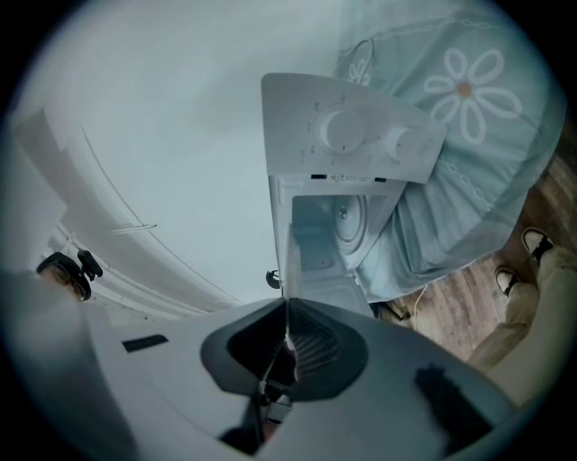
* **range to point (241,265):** 132 centimeters.
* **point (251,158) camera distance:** 57 centimeters.
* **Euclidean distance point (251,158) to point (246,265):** 105 centimeters.
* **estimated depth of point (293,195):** 19 centimeters.
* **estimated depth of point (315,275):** 40 centimeters.
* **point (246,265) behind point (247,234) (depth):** 34 centimeters.
